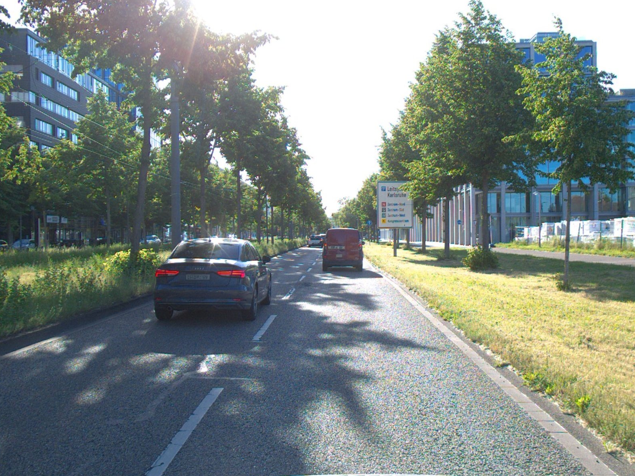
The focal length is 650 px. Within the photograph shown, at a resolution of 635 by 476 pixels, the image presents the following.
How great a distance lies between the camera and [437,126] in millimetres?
28311

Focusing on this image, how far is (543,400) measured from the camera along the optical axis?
230 inches

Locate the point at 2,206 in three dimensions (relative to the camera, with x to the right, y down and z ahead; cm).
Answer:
(-2378, -227, 5016)

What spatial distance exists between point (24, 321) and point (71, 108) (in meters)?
15.6

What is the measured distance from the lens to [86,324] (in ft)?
35.7

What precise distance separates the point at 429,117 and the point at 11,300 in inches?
823

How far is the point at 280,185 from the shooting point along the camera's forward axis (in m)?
56.0

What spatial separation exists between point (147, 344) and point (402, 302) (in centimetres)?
675

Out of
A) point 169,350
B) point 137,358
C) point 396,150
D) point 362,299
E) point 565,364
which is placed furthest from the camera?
point 396,150

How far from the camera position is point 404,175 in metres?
44.9

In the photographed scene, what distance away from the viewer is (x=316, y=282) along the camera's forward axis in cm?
2034

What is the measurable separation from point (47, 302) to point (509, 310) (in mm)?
8108

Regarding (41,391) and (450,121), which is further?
(450,121)

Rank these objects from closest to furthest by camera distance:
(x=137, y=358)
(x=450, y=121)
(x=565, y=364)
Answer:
(x=565, y=364) → (x=137, y=358) → (x=450, y=121)

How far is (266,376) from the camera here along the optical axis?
6951 millimetres

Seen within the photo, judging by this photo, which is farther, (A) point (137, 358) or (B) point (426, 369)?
(A) point (137, 358)

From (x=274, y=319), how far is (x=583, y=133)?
9.76 m

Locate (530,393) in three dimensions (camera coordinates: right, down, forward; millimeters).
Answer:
(2056, 1427, 6169)

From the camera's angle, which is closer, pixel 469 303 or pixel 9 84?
pixel 469 303

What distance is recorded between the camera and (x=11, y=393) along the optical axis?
6285 mm

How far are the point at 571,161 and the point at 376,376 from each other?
12627 mm

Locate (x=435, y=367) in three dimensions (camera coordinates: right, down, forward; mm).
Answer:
(1371, 1422, 7443)

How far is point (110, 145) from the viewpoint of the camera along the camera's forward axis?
47.7 meters
